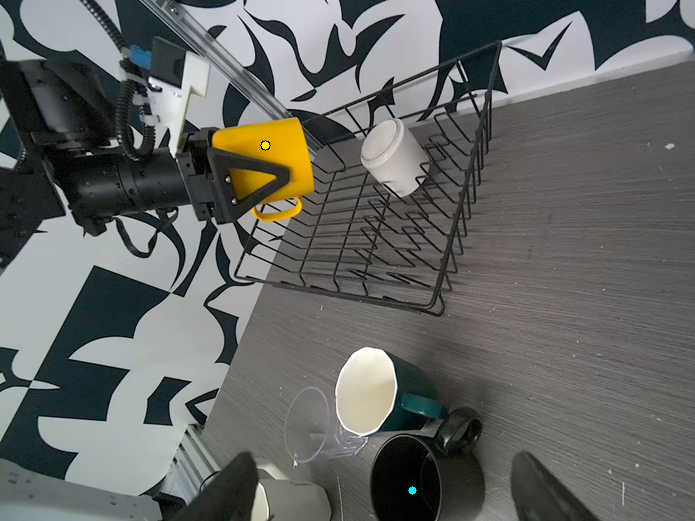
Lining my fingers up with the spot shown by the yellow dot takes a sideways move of 133 mm left.
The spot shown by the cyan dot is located 301 mm from the end effector's fingertips.
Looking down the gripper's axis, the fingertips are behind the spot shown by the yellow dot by 299 mm.
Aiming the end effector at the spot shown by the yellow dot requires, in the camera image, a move up.
